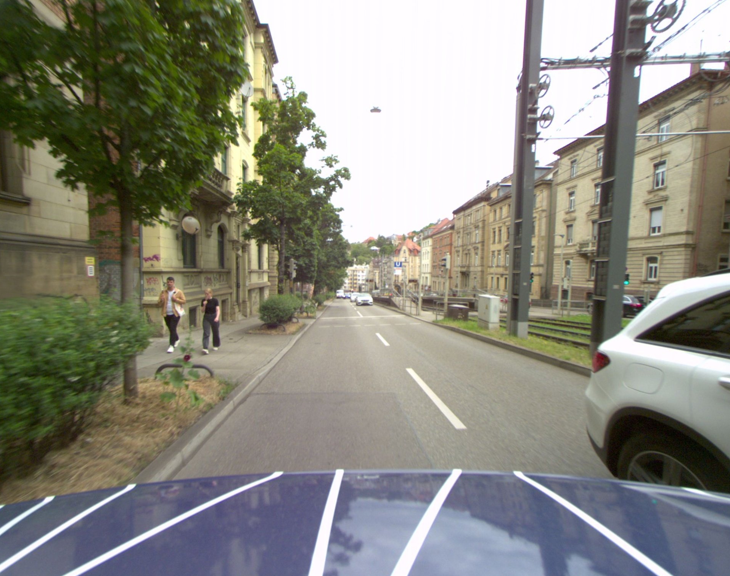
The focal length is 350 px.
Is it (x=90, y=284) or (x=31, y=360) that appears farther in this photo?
(x=90, y=284)

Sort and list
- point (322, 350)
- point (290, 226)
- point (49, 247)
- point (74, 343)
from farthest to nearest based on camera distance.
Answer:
point (290, 226), point (322, 350), point (49, 247), point (74, 343)

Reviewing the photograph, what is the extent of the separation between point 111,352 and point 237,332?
1064cm

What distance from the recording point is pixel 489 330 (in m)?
11.8

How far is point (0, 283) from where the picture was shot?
4.89 meters

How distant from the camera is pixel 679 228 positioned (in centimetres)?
2585

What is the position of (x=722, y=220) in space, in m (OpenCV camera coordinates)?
(23.96, -4.51, 25.48)

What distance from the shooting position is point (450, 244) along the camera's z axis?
76480 mm

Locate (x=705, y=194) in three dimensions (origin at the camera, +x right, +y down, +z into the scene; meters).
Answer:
(22.57, -6.19, 25.23)

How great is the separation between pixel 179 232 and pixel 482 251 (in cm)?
5498

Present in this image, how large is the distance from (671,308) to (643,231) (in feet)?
109

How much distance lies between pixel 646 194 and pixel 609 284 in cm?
2861

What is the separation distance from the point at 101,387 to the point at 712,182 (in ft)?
114

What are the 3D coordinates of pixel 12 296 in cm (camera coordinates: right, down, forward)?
(-575, 15, 523)

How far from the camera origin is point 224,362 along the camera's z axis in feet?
25.8

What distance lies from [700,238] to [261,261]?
29795 mm

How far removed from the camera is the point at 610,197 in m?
6.85

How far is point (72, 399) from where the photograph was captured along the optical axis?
83.1 inches

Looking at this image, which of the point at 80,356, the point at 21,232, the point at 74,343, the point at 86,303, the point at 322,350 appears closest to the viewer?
the point at 80,356

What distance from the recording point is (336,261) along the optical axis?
31295mm

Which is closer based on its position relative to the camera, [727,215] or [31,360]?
[31,360]

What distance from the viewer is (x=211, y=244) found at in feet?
44.5

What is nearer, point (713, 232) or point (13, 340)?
point (13, 340)
